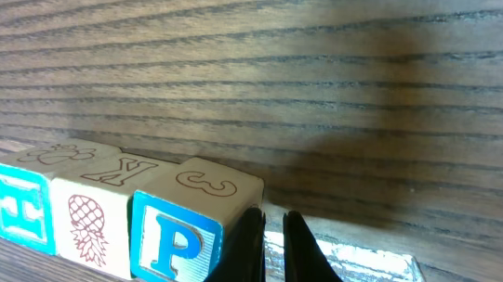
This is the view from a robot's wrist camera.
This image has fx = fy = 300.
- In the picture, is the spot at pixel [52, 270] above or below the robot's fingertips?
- The spot at pixel [52, 270] appears below the robot's fingertips in the picture.
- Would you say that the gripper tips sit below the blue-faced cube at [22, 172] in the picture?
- Yes.
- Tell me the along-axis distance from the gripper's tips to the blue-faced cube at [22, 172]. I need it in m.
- 0.01 m ahead.
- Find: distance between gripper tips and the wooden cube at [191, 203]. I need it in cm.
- It measures 3 cm.
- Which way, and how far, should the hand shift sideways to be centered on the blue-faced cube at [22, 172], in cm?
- 9 cm to the left to line up with the blue-faced cube at [22, 172].
